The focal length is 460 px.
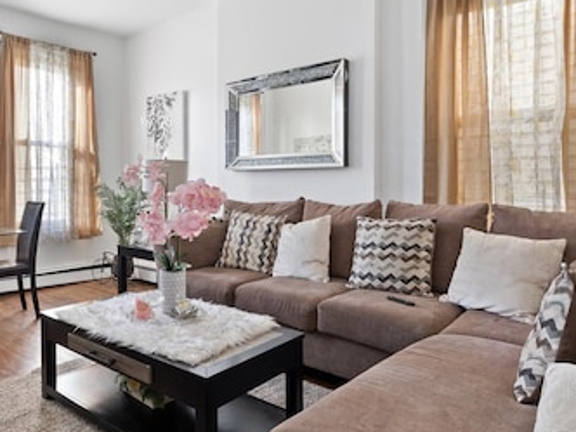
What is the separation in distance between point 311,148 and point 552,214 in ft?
5.40

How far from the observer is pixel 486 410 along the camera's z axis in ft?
4.52

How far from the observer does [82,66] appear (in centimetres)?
473

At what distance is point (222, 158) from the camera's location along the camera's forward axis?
429 cm

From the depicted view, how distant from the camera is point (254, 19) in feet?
12.8

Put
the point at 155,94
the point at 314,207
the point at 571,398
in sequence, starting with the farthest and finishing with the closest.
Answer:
1. the point at 155,94
2. the point at 314,207
3. the point at 571,398

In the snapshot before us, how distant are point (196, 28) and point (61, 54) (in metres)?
1.49

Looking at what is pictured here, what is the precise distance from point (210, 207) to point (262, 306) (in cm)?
97

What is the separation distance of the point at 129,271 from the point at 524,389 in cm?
359

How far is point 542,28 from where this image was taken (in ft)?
9.18

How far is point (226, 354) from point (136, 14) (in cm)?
402

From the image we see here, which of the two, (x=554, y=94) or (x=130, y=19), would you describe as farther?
(x=130, y=19)

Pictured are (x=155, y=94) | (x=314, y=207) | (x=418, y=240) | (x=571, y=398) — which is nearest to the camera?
(x=571, y=398)

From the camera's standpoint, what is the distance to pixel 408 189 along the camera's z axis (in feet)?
11.0

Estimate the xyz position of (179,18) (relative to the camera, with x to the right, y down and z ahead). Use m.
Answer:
(-1.18, -2.12, 4.68)

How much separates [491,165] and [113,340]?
238cm

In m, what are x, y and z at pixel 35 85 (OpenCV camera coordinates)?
(-2.59, -1.33, 4.32)

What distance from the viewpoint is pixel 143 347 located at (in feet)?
5.70

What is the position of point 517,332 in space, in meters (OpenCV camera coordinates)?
(0.93, 0.47, 2.12)

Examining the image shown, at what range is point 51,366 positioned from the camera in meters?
2.16

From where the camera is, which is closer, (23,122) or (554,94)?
(554,94)

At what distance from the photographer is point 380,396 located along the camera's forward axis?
4.65 feet

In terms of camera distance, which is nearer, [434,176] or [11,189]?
[434,176]
